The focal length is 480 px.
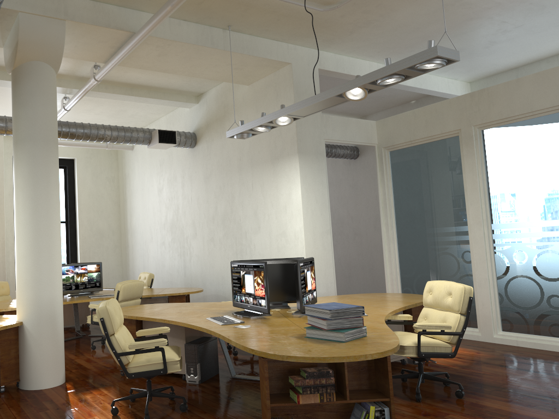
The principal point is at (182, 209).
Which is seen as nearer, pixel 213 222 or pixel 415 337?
pixel 415 337

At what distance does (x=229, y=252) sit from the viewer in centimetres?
864

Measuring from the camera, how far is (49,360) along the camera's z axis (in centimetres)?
537

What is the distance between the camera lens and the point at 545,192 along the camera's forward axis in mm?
5989

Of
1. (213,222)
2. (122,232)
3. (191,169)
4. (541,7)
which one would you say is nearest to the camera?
(541,7)

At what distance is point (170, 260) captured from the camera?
10.6 m

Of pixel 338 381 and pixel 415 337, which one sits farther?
pixel 415 337

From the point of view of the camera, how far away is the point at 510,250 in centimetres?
633

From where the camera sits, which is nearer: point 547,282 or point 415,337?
point 415,337

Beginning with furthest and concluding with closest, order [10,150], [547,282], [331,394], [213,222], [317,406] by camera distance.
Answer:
[10,150] > [213,222] > [547,282] > [317,406] > [331,394]

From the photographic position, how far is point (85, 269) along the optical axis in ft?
27.6

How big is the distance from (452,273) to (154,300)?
15.0 ft

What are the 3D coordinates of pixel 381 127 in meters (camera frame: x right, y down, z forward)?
(3.27, -1.35, 7.96)

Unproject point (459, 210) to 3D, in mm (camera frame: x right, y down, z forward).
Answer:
(3955, 12, 6923)

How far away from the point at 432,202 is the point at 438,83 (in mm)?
3023

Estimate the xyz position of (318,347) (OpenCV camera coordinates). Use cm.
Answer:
(93, 94, 331)

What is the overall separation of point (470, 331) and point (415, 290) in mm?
984

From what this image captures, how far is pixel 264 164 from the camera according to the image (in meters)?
7.79

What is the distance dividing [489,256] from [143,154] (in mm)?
7586

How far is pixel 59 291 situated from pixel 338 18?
199 inches

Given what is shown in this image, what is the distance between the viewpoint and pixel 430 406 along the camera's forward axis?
417 cm

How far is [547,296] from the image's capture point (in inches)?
235

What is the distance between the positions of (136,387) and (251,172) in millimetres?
4179
